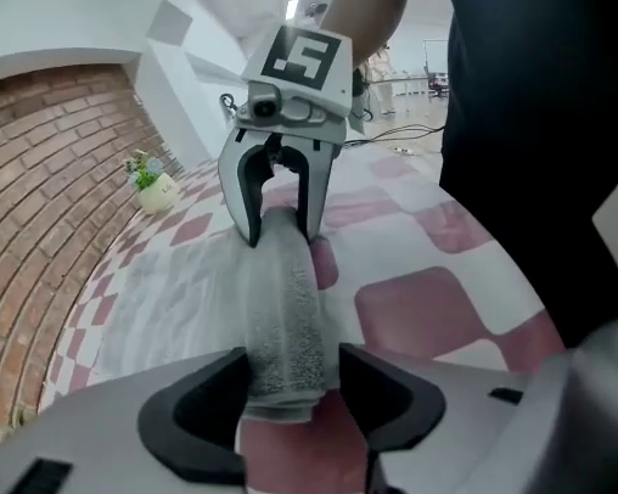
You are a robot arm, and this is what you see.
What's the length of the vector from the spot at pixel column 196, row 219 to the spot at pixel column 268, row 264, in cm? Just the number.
26.5
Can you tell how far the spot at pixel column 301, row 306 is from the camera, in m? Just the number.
0.103
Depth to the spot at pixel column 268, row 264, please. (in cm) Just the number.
12.5
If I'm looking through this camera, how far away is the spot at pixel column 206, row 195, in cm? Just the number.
38.4
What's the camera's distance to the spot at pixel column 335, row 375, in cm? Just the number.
11.2
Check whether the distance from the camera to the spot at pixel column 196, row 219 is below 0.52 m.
Yes
